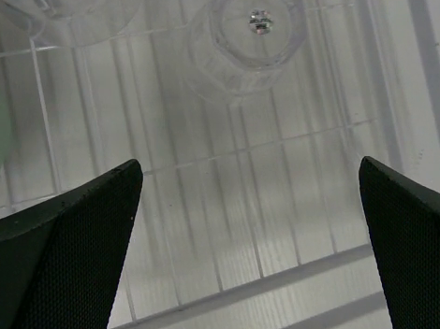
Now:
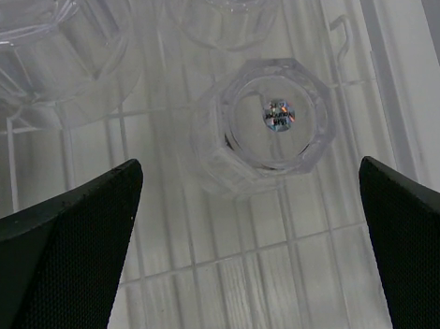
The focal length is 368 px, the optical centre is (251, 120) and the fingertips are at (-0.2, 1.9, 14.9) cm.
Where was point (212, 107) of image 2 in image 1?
[205, 17]
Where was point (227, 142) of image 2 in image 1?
[219, 43]
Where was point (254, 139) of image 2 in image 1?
[240, 40]
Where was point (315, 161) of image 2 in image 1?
[291, 57]
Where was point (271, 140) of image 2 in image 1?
[254, 41]
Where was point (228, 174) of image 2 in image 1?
[221, 72]
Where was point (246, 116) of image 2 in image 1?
[233, 22]
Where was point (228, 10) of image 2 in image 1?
out of view
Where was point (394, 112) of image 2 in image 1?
[369, 32]
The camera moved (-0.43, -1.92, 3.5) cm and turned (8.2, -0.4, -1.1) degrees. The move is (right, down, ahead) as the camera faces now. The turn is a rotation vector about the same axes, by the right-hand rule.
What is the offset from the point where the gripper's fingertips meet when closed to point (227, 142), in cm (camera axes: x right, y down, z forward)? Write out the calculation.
Same point in image 1: (219, 43)
Lens distortion: small
Without the rotation = (219, 43) rotated by (-8.2, 0.4, 1.1) degrees = (223, 96)
Disparity in y = 96 − 142 = -46 px
Pixels from centre = 96 − 120 = -24 px
Depth = (focal length × move down − pixels from centre × move ahead) ÷ disparity = (368 × (-1.92) − (-24) × 3.5) ÷ (-46) = (-706.56 − (-84)) ÷ (-46) = -622.56 ÷ (-46) = 13.5 cm
Right of the camera = (x − centre x) × depth ÷ focal length = (227 − 251) × 13.5 ÷ 368 = -0.9 cm
Down from the camera = (y − centre y) × depth ÷ focal length = (142 − 120) × 13.5 ÷ 368 = 0.8 cm
Offset = (right, down, depth) − fingertips = (-0.9, 0.8, 13.5) − (-0.2, 1.9, 14.9) = (-0.7, -1.1, -1.4) cm
Would closing now pinch that exact spot? maybe
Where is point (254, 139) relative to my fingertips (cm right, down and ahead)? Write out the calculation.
Same point in image 1: (240, 40)
Lens distortion: small
Without the rotation = (240, 40) rotated by (-8.2, 0.4, 1.1) degrees = (244, 94)
Disparity in y = 94 − 139 = -45 px
Pixels from centre = 94 − 120 = -26 px
Depth = (focal length × move down − pixels from centre × move ahead) ÷ disparity = (368 × (-1.92) − (-26) × 3.5) ÷ (-45) = (-706.56 − (-91)) ÷ (-45) = -615.56 ÷ (-45) = 13.7 cm
Right of the camera = (x − centre x) × depth ÷ focal length = (254 − 251) × 13.7 ÷ 368 = 0.1 cm
Down from the camera = (y − centre y) × depth ÷ focal length = (139 − 120) × 13.7 ÷ 368 = 0.7 cm
Offset = (right, down, depth) − fingertips = (0.1, 0.7, 13.7) − (-0.2, 1.9, 14.9) = (0.3, -1.2, -1.2) cm
Would closing now pinch that exact spot? maybe
